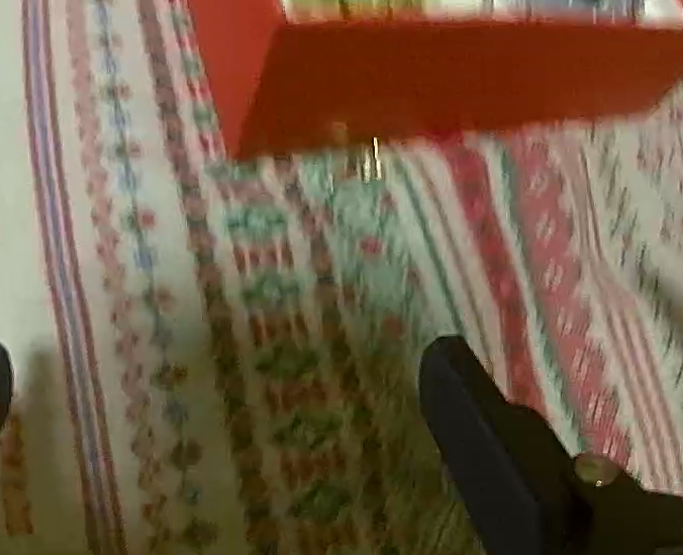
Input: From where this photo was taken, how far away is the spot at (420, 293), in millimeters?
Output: 166mm
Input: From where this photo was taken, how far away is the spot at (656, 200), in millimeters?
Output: 211mm
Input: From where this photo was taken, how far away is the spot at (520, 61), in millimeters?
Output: 153mm
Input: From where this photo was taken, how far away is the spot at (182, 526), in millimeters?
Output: 128mm
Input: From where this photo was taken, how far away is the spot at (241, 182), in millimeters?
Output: 157mm
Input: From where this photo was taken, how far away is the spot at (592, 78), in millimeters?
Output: 177mm
